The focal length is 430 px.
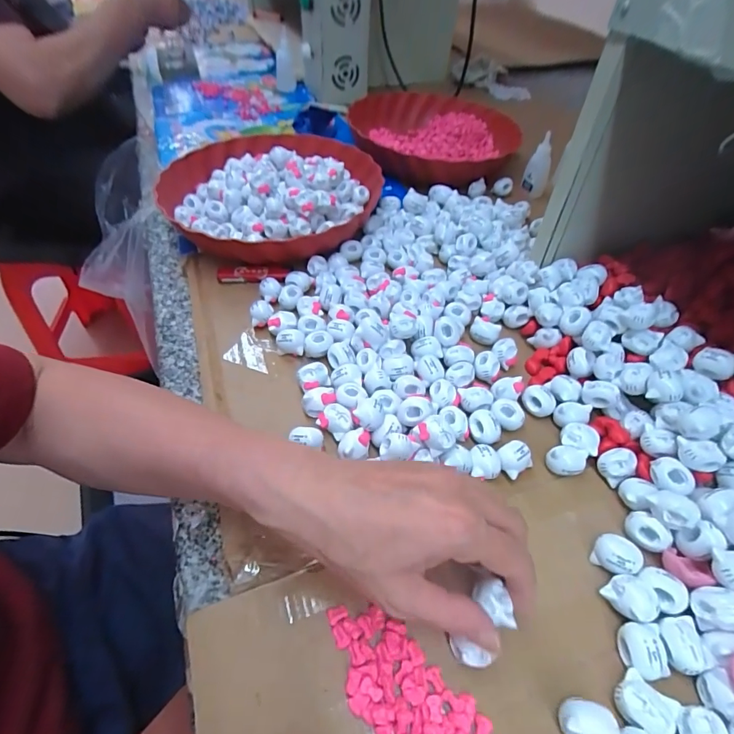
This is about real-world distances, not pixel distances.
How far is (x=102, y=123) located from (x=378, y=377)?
896mm

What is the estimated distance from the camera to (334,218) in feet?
1.521

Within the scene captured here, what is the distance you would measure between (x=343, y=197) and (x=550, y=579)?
0.420 m

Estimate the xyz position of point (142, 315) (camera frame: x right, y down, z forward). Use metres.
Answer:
(-0.336, -0.077, 0.650)

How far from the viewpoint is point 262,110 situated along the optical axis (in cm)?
71.2

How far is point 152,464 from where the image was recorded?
24.2cm

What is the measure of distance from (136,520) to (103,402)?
0.210 metres

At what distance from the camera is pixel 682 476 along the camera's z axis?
27.6cm

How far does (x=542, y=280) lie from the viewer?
0.389 meters

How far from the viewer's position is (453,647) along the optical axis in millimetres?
228

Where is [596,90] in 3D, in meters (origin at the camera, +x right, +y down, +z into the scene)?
(0.164, -0.198, 0.310)

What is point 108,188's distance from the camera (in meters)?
0.702

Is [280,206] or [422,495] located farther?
[280,206]

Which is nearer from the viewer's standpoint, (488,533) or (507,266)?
(488,533)

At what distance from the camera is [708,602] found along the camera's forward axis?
0.235m

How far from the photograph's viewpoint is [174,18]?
81.6 centimetres

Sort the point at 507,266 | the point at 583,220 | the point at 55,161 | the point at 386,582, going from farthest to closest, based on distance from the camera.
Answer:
the point at 55,161 > the point at 507,266 > the point at 583,220 > the point at 386,582

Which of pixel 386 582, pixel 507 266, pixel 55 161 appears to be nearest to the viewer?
pixel 386 582

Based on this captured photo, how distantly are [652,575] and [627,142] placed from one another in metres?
0.311

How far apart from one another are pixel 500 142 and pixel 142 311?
0.586m

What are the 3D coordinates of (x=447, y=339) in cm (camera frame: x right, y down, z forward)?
(6.8, -2.3, 36.6)

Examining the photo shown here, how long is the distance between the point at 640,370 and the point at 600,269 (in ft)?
0.379

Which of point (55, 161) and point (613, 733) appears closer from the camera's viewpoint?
point (613, 733)
